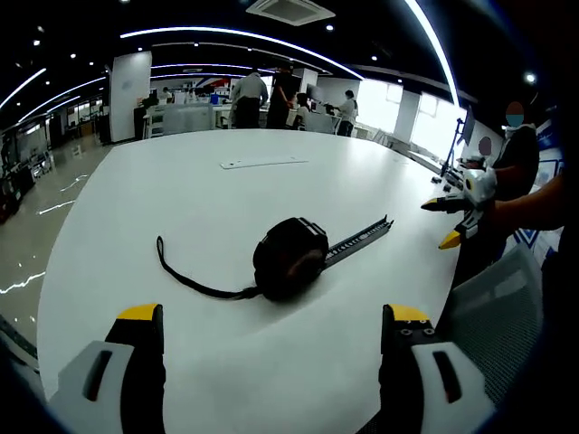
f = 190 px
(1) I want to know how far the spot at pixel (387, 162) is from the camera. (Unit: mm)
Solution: about 1013 mm
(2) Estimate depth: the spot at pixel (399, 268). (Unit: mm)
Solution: about 272 mm
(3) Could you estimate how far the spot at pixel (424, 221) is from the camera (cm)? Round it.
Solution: about 44 cm
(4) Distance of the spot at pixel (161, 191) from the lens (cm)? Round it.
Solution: about 36 cm
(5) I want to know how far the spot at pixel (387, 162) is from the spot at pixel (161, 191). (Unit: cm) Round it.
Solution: about 117 cm
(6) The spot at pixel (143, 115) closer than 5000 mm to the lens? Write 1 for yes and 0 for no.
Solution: 1
